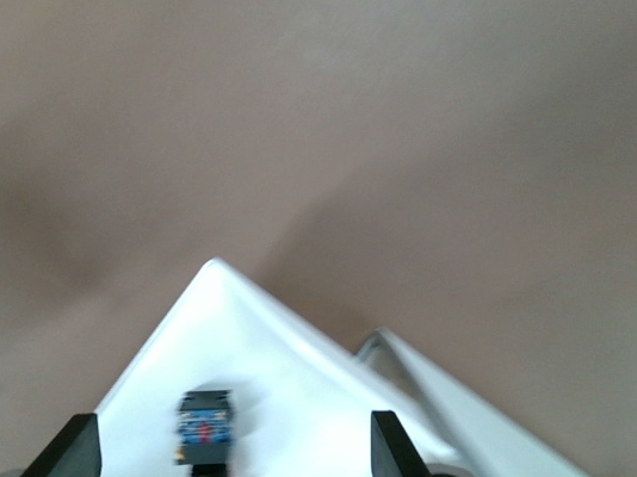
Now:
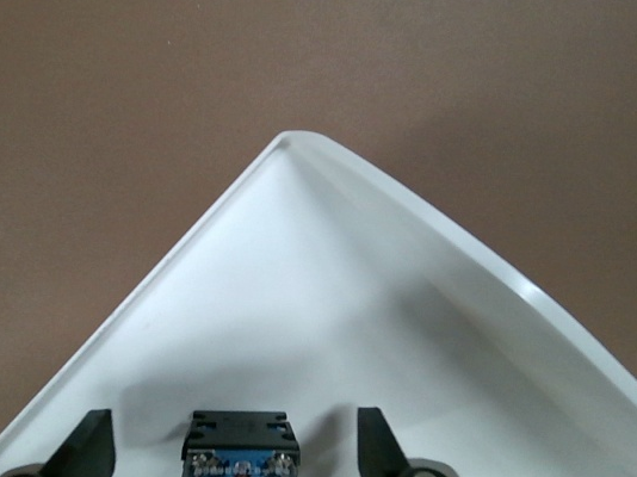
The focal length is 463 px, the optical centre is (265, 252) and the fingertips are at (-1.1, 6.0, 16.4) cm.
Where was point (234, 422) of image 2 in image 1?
[201, 397]
